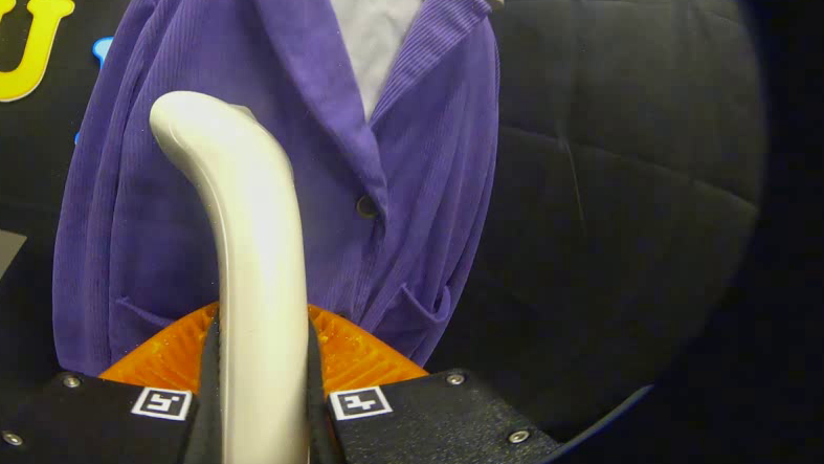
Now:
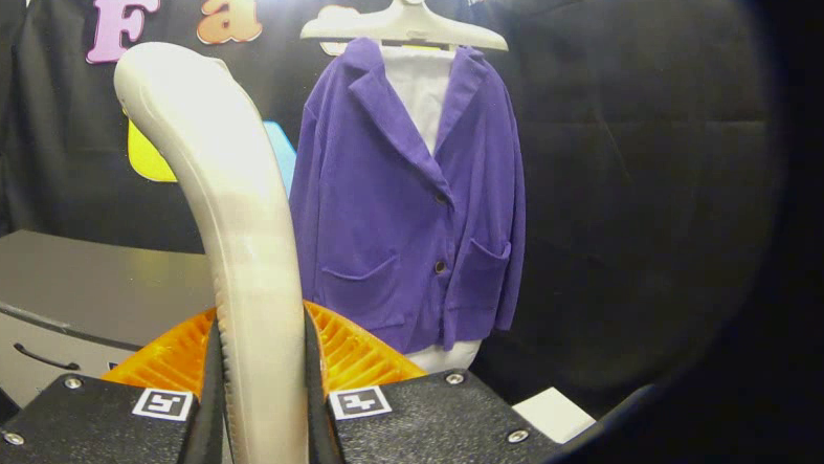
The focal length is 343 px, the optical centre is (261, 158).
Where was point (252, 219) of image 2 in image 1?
moved
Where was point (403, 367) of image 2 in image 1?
on the gripper
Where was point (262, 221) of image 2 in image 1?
moved
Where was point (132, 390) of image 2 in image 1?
on the gripper
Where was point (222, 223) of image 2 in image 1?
moved
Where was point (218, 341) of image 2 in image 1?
on the gripper
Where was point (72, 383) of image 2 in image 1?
on the gripper
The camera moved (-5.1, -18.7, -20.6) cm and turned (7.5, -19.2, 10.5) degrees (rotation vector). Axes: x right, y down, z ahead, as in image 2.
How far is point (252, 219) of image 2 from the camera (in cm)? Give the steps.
In image 1: it moved, so can't triangulate
Depth ~ 11.5 cm
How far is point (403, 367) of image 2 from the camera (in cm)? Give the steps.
In image 1: it moves with the camera, so can't triangulate
Depth ~ 7.9 cm
